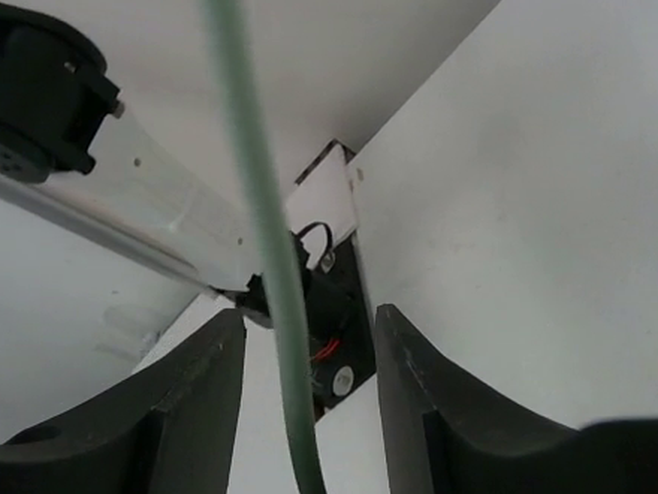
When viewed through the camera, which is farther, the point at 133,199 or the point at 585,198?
the point at 585,198

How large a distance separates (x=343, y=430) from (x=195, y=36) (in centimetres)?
50.1

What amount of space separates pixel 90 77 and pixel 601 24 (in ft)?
1.401

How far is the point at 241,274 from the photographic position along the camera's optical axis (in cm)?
50.6

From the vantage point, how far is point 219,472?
0.366 ft

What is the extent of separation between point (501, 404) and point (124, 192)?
36.0 cm

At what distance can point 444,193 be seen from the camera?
0.590m

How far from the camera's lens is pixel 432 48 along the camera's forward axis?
78.5cm

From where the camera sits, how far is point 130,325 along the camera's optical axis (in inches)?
43.52

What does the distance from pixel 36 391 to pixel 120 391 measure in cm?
127.9

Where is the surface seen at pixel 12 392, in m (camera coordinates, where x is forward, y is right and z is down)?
(1.202, -0.646, 0.298)

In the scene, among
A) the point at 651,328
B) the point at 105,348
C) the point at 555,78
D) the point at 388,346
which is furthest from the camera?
the point at 105,348

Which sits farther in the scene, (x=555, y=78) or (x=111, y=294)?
(x=111, y=294)

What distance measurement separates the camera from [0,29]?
35.6cm

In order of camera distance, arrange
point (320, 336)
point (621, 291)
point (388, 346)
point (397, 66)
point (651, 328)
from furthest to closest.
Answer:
point (397, 66), point (320, 336), point (621, 291), point (651, 328), point (388, 346)

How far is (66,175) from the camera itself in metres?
0.377

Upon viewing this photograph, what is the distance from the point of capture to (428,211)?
596mm

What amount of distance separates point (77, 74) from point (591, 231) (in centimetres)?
36.4

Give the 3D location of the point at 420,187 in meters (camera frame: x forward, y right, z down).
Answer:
(0.626, 0.097, -0.063)

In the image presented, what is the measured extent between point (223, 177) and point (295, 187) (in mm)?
108

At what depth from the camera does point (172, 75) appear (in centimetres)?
75.8

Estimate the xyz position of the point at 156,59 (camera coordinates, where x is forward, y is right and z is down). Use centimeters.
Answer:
(74.2, -21.8, -23.7)

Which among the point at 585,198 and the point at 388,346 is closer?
the point at 388,346
